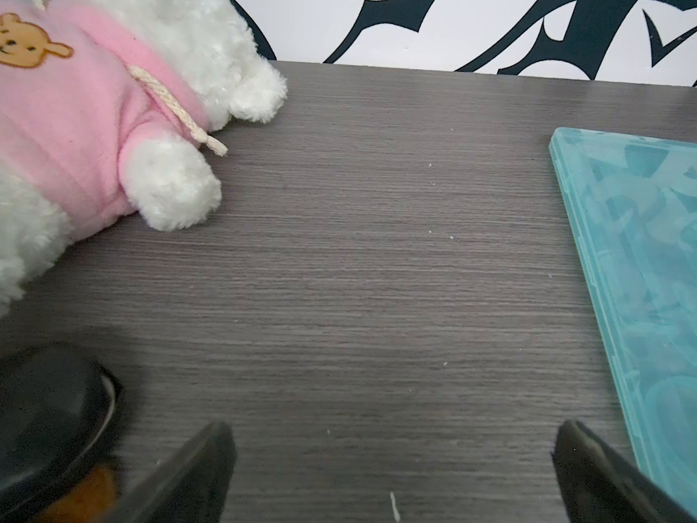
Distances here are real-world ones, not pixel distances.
| distance point (449, 16) to point (415, 423) | 38.4 centimetres |
| camera distance point (449, 16) minus point (117, 328) | 16.6 centimetres |
| distance from camera to point (668, 481) | 13.6 centimetres |
| point (218, 296) distance from viewpoint | 19.4 centimetres |
| sensor-to-point (142, 87) distance | 23.3 centimetres |
